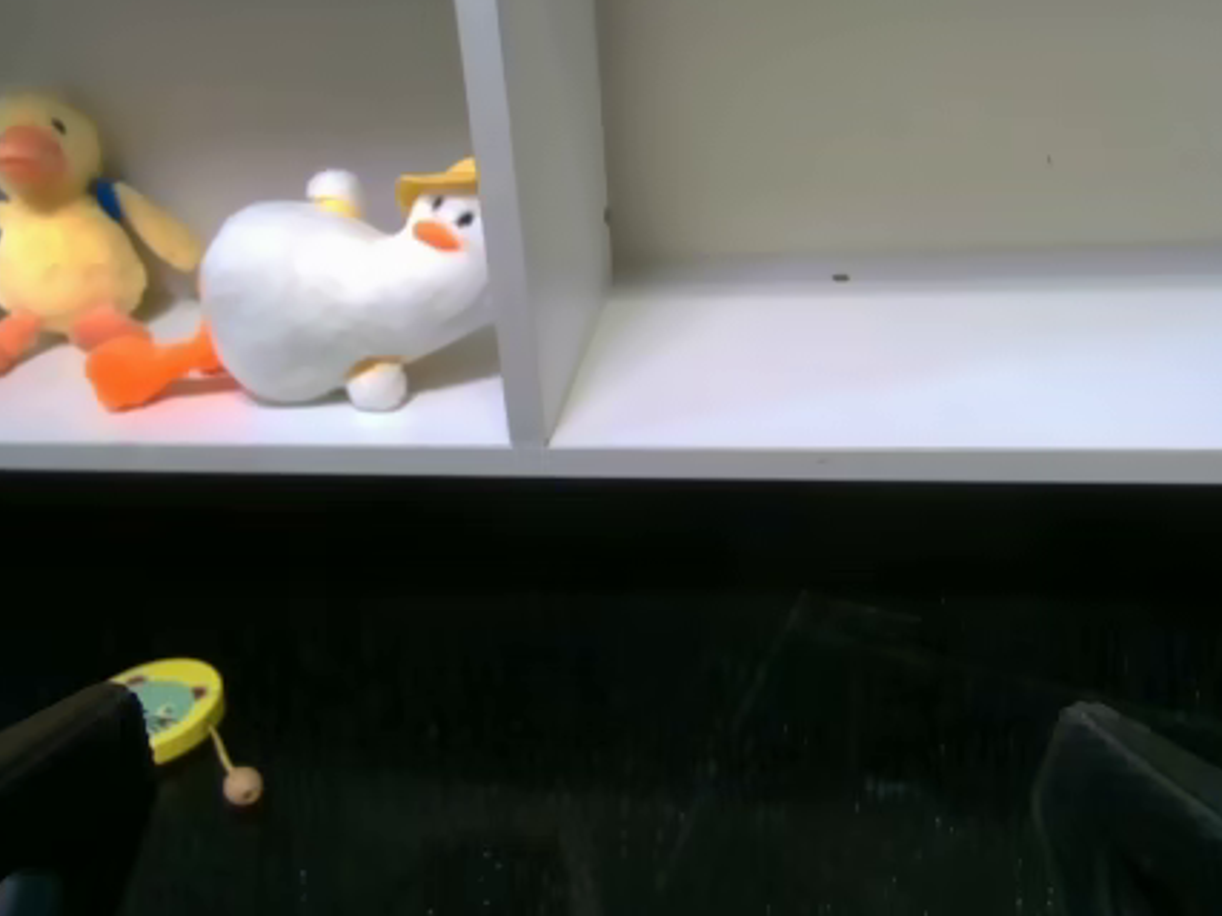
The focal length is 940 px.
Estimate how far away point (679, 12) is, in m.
0.419
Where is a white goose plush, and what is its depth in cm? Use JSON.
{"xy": [336, 299], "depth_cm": 33.3}
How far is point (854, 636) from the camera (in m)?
0.351
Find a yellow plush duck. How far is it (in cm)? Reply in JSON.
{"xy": [70, 281], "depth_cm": 41.9}
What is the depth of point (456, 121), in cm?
43.3
